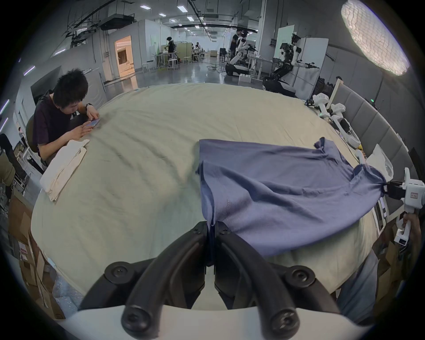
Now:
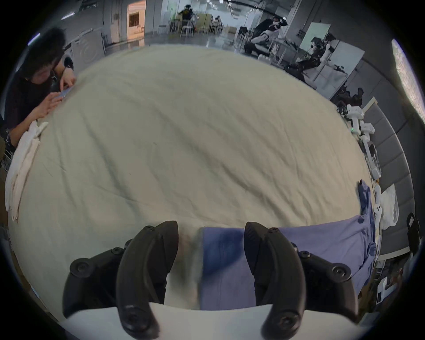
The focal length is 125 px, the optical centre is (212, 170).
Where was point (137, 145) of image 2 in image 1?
[166, 140]
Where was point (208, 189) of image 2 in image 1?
[197, 149]
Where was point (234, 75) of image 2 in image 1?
[209, 103]
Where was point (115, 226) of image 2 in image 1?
[159, 166]
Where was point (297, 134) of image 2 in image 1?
[246, 126]
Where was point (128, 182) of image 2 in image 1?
[165, 151]
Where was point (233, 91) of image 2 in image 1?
[208, 113]
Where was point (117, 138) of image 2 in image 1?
[156, 139]
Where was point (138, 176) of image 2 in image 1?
[169, 149]
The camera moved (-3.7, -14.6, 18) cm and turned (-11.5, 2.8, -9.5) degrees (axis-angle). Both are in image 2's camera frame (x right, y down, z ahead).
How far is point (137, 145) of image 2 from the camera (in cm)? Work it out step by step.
Same point in image 1: (166, 140)
Lens distortion: too large to triangulate
Depth ~ 13.6 cm
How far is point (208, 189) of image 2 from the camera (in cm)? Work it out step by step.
Same point in image 1: (197, 149)
Lens distortion: small
Corrected for the turn = (197, 149) rotated by (11.5, -2.8, 9.5) degrees = (196, 119)
Disparity in y = 119 - 189 = -70 px
Pixels from centre = 119 - 170 = -51 px
Depth = (focal length * move down - pixels from centre * move ahead) / disparity = (125 * (-14.6) - (-51) * 18) / (-70) = (-1825 - (-918)) / (-70) = -907 / (-70) = 13.0 cm
